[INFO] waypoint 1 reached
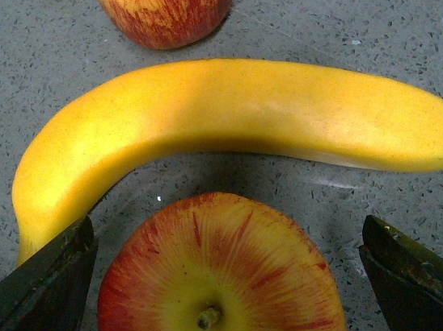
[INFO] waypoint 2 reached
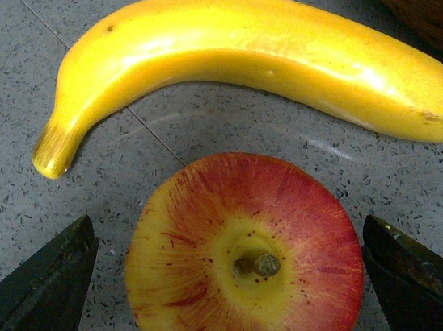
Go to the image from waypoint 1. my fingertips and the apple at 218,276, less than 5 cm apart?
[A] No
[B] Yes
B

